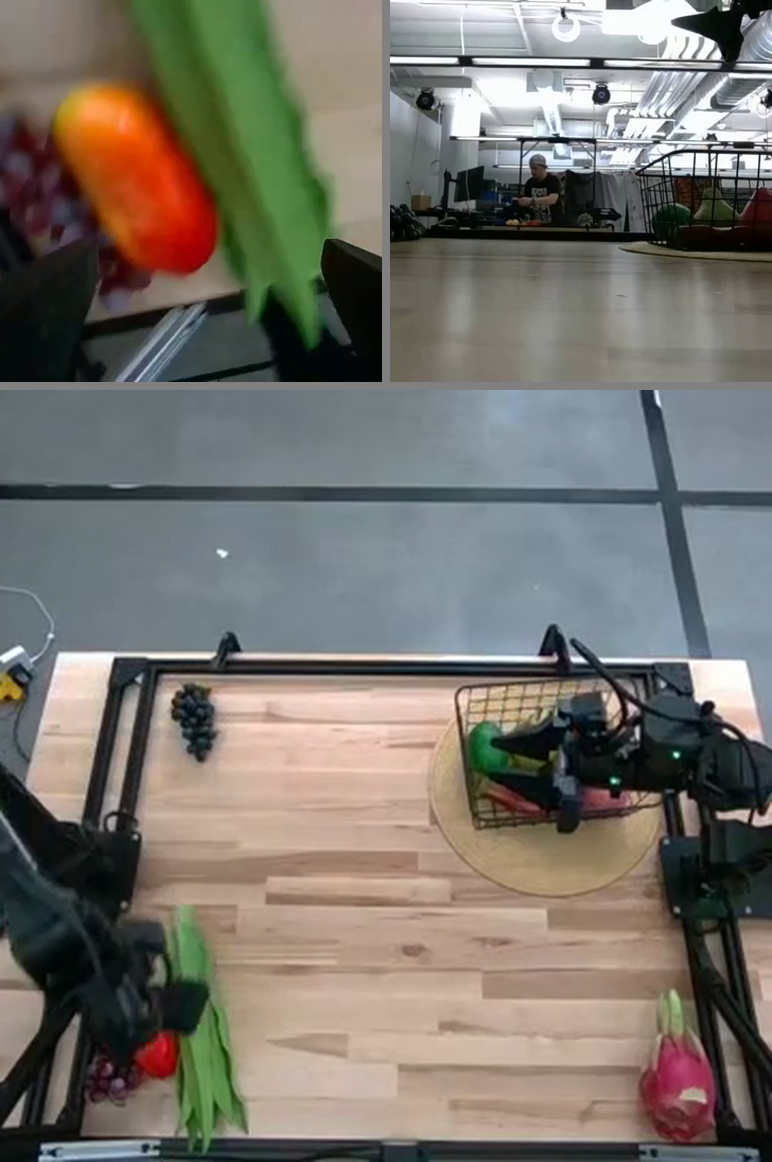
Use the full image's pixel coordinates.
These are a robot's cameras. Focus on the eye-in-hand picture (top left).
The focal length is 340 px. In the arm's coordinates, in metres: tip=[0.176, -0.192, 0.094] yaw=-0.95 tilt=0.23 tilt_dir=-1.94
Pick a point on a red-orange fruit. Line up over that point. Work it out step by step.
Red-orange fruit: at (136, 175)
Spot straight below the gripper: (189, 163)
Error right in the image ≈ -0.026 m
Error up in the image ≈ -0.001 m
Image right, in the arm's axes = (cos(yaw), sin(yaw)) = (cos(-0.95), sin(-0.95)) = (0.582, -0.813)
Image up, in the arm's axes = (-sin(yaw), cos(yaw)) = (0.813, 0.582)
Move = error right * image right + error up * image up = -0.026 * (0.582, -0.813) + (-0.001) * (0.813, 0.582) = (-0.016, 0.021) m
Goal = tip + move = (0.176, -0.192) + (-0.016, 0.021) = (0.160, -0.171) m
Distance to move = sqrt((-0.016)^2 + 0.021^2) = 0.026 m
Lined up already (within 0.02 m)? 0.026 >= 0.02, so no
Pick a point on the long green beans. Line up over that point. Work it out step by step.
Long green beans: at (236, 159)
Spot straight below the gripper: (189, 163)
Error right in the image ≈ 0.024 m
Error up in the image ≈ -0.001 m
Image right, in the arm's axes = (cos(yaw), sin(yaw)) = (cos(-0.95), sin(-0.95)) = (0.582, -0.813)
Image up, in the arm's axes = (-sin(yaw), cos(yaw)) = (0.813, 0.582)
Move = error right * image right + error up * image up = 0.024 * (0.582, -0.813) + (-0.001) * (0.813, 0.582) = (0.013, -0.020) m
Goal = tip + move = (0.176, -0.192) + (0.013, -0.020) = (0.189, -0.212) m
Distance to move = sqrt(0.013^2 + (-0.020)^2) = 0.024 m
Lined up already (within 0.02 m)? 0.024 >= 0.02, so no
